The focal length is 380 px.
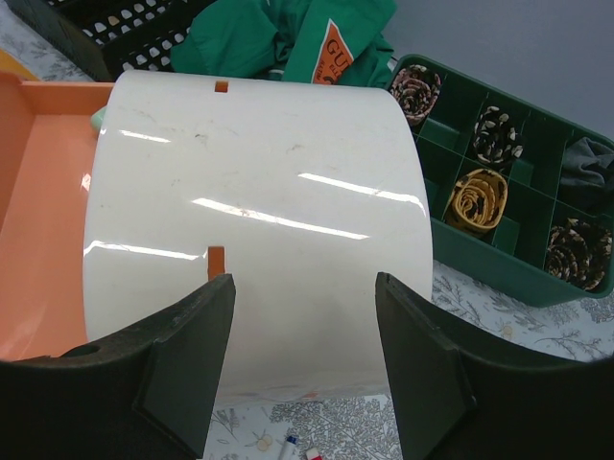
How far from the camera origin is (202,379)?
106mm

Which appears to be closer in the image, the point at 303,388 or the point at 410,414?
the point at 410,414

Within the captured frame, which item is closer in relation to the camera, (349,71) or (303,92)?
(303,92)

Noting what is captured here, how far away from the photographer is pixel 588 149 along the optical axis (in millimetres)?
468

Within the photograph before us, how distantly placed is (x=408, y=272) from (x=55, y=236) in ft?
0.69

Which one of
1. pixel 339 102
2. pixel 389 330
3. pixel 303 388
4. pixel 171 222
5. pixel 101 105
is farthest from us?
pixel 101 105

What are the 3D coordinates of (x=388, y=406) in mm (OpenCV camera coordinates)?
(82, 176, 382)

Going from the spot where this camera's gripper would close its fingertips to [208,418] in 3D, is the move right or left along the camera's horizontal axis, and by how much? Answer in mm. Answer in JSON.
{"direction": "left", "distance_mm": 28}

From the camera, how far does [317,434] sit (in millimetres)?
362

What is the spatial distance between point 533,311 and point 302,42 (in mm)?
424

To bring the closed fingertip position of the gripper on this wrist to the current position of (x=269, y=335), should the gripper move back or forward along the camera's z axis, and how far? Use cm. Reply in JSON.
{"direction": "forward", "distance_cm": 3.0}

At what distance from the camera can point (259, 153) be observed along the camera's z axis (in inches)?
7.42

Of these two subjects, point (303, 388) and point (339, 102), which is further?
point (339, 102)

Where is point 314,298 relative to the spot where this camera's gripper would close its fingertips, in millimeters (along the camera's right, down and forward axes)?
(5, 12, 31)

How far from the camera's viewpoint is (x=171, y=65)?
522 mm

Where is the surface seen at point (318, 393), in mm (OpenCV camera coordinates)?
(6, 87, 206)

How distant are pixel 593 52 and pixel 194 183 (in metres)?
0.54

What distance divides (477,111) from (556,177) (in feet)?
0.42

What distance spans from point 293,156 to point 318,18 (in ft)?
1.10

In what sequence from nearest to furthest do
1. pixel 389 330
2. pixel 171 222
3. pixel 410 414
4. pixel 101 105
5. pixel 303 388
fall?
1. pixel 410 414
2. pixel 389 330
3. pixel 171 222
4. pixel 303 388
5. pixel 101 105

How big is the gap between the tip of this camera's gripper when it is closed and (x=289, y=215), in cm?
4.2

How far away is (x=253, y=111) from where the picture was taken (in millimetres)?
202

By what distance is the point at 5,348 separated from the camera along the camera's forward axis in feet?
0.67

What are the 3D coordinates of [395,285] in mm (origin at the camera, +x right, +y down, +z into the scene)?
(30, 17, 127)

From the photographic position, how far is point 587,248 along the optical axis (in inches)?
16.53

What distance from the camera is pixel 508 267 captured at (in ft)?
1.30

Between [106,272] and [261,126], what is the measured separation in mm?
103
